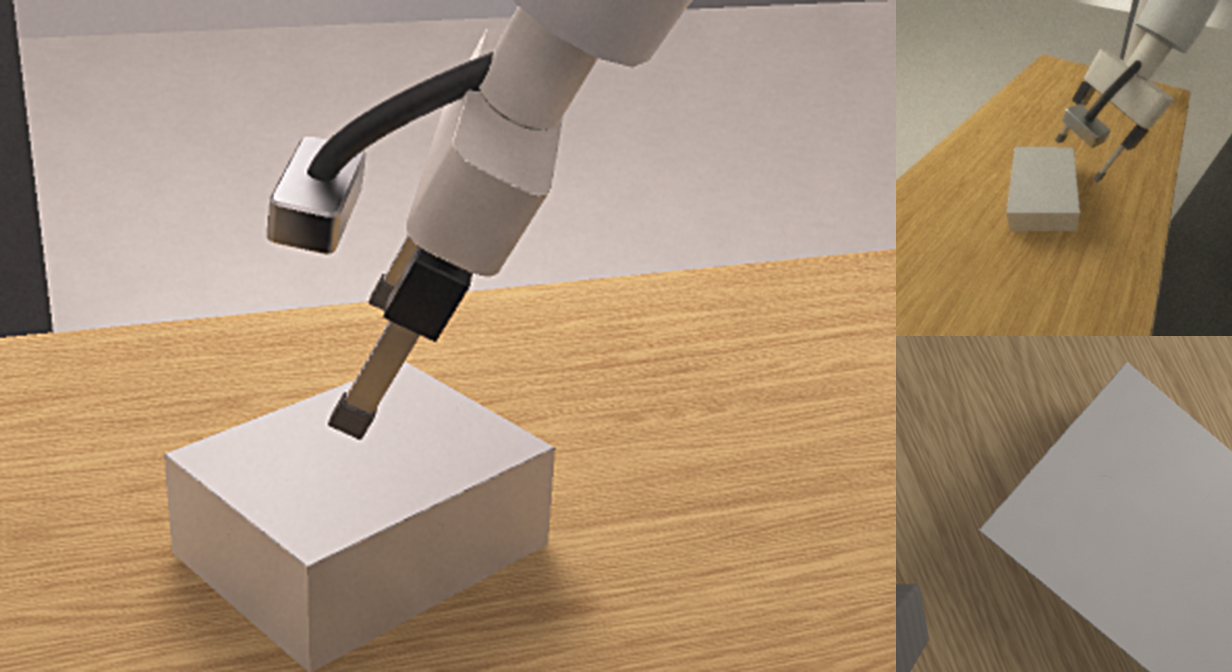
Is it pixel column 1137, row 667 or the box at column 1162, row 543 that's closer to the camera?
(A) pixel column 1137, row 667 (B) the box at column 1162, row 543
(B)

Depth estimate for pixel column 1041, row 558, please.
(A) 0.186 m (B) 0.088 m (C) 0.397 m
(A)

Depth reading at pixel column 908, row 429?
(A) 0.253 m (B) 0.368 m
(A)

